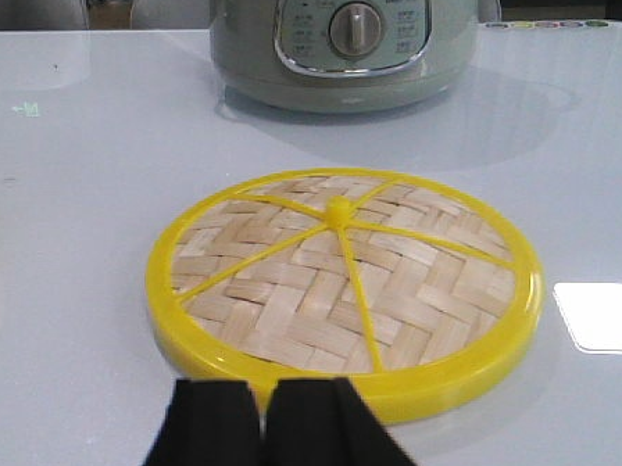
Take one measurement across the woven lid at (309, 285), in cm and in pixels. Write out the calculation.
True size ≈ 20.9 cm
Edges: (149, 261), (536, 319)
Apparent size = √((536 - 149)² + (319 - 261)²) = 391 px
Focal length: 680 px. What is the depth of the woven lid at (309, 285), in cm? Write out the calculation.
Distance = focal length · true size / apparent size = 680 · 20.9 / 391 = 36.3 cm
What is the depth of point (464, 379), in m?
0.311
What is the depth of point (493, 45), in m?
0.763
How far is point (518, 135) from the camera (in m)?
0.562
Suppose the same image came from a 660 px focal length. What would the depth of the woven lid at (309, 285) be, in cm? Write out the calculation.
Distance = focal length · true size / apparent size = 660 · 20.9 / 391 = 35.3 cm
